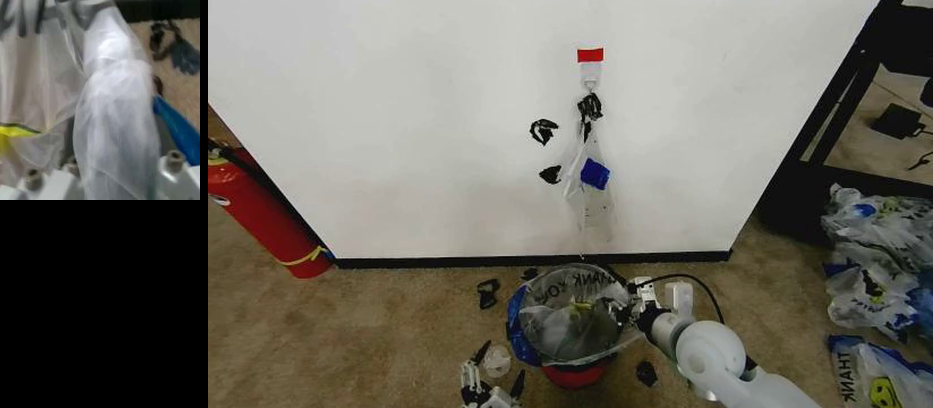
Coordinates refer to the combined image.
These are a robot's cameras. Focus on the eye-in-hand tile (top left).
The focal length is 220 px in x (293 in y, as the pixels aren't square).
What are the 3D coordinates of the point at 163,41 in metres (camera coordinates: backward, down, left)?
(-0.411, -0.081, -0.116)

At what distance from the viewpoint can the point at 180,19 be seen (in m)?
0.417

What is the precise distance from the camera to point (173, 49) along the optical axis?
1.319 ft

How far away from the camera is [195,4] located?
0.391 m

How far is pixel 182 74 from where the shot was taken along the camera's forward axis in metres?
0.382

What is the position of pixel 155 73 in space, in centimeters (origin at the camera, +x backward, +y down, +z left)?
(-39.5, -3.5, -9.9)

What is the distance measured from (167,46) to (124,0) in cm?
10.3

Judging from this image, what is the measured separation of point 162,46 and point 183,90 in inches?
3.04

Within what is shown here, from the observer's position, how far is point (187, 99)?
1.203 ft

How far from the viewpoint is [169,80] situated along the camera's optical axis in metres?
0.385

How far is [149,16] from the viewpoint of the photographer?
42.6 centimetres

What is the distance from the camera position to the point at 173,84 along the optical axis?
38.0 centimetres
